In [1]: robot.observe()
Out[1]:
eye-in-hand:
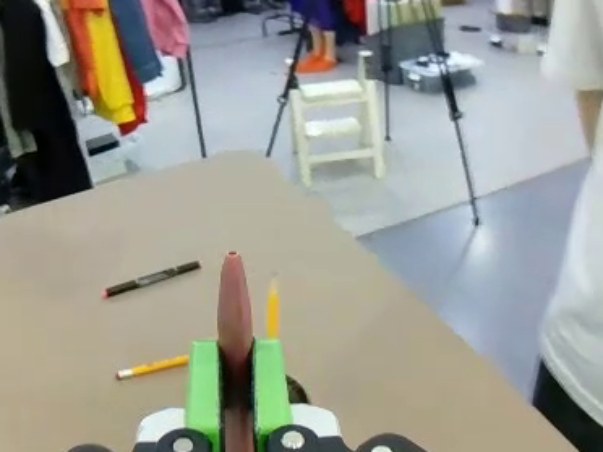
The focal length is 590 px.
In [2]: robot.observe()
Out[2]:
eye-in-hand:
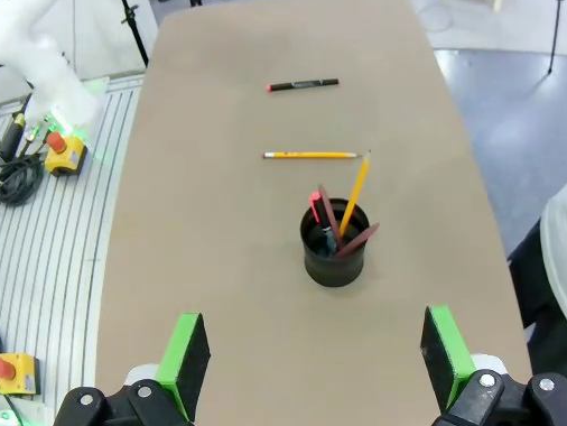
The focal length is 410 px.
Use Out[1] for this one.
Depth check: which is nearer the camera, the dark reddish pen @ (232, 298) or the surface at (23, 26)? the dark reddish pen @ (232, 298)
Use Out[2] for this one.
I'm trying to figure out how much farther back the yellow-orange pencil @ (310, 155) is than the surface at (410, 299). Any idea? 0.13 m
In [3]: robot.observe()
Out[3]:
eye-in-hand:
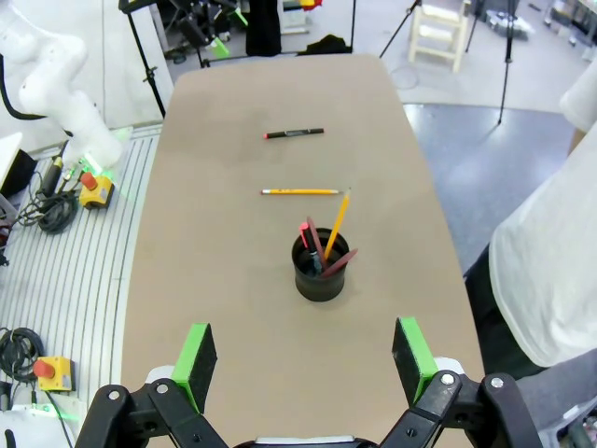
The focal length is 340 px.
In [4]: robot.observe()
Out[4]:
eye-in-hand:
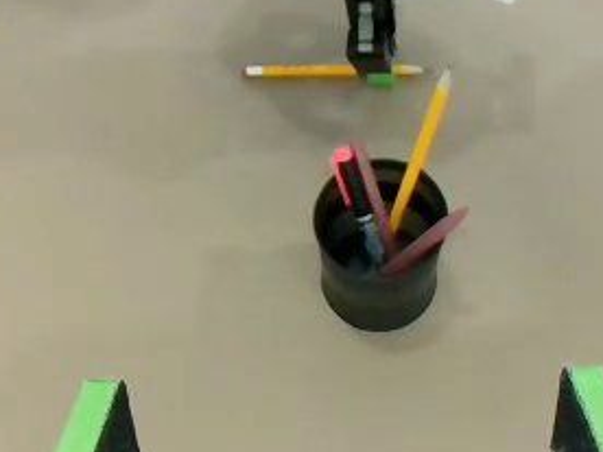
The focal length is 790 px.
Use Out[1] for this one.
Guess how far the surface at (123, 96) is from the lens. 1.92 m
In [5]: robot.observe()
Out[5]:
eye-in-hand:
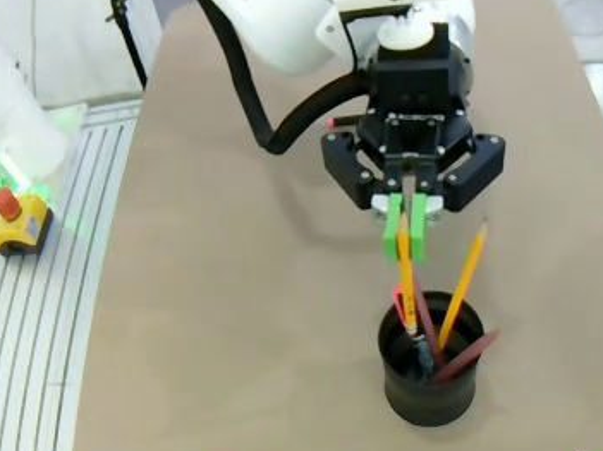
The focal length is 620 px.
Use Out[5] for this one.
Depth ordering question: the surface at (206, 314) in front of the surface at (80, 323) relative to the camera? yes
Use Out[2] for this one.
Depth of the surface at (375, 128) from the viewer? 0.67 m
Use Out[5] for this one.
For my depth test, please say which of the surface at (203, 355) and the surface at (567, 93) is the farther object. the surface at (567, 93)
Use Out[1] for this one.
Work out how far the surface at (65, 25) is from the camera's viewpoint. 1.84 m
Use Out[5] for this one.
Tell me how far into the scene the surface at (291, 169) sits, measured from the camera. 0.73 m
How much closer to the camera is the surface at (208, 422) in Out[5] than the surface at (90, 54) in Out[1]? 1.28 m
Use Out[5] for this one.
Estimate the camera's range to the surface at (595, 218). 0.62 m
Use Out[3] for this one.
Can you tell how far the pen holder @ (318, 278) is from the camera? 0.47 m
